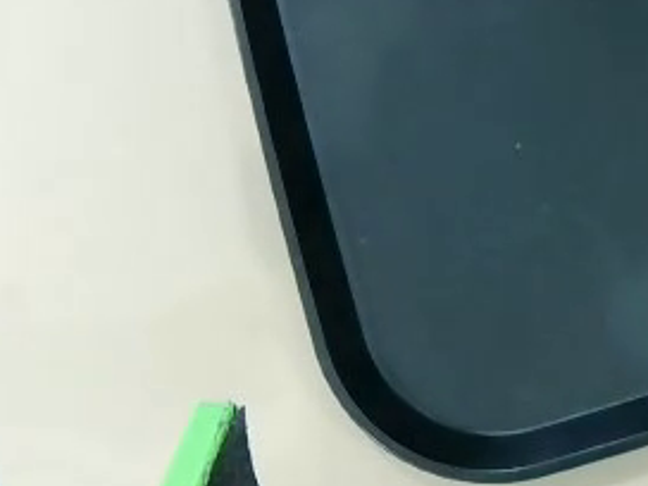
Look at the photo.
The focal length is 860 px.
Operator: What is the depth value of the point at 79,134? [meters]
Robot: 0.334m
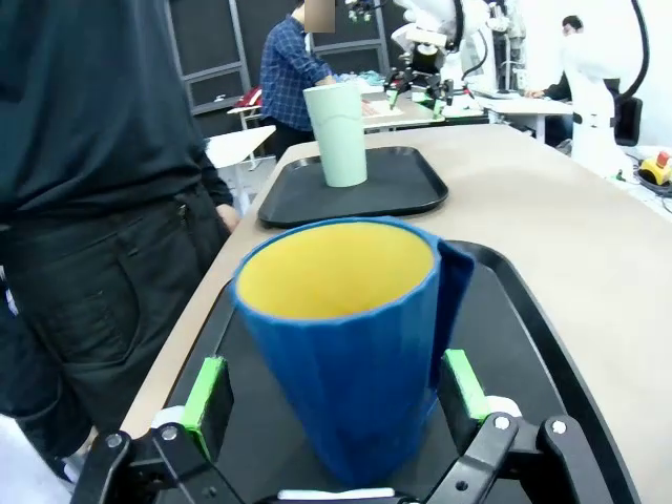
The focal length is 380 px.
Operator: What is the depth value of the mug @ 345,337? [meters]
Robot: 0.108m
